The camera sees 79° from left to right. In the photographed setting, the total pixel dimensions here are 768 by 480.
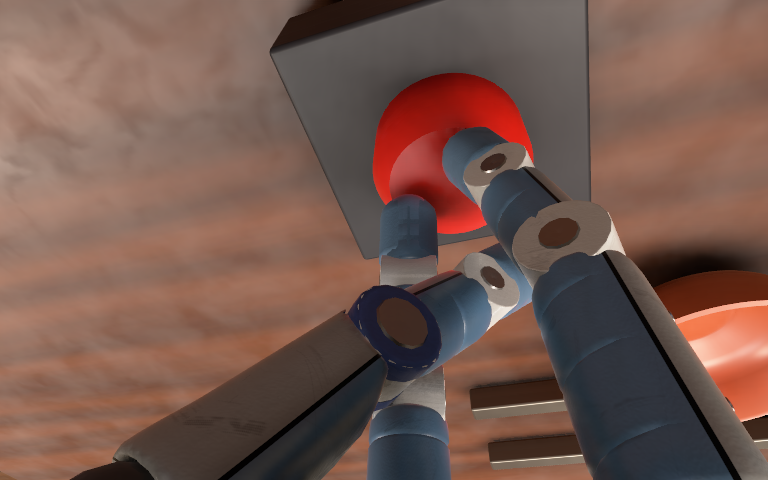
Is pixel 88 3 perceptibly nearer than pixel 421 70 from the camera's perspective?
No

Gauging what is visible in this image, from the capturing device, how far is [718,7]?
0.561ft

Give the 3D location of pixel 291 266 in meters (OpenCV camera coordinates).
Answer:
(-0.054, 0.015, 0.272)

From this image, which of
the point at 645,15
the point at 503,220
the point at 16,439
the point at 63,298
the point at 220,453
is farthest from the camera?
the point at 16,439

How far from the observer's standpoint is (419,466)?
0.10 metres

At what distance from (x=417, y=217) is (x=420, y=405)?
0.182ft

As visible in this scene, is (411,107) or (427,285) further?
(411,107)

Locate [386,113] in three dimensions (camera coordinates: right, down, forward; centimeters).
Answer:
(0.1, -4.3, 15.9)

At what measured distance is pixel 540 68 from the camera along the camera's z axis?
15.2cm

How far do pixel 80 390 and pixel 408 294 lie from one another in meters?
0.40

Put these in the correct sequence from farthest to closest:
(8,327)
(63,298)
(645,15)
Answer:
(8,327), (63,298), (645,15)

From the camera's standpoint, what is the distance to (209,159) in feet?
0.74

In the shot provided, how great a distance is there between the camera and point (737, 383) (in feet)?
0.93

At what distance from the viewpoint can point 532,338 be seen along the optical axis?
1.009 ft

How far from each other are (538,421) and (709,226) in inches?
8.44

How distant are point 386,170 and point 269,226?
0.390 ft

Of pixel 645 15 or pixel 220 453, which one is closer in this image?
pixel 220 453

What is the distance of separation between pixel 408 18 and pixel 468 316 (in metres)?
0.10

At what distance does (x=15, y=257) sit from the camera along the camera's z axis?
0.908 feet

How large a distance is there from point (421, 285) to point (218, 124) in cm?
15.4

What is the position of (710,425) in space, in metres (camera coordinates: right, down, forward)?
(0.036, 0.020, 0.051)

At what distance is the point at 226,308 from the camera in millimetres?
300

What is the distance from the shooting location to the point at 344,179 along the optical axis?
0.18 meters
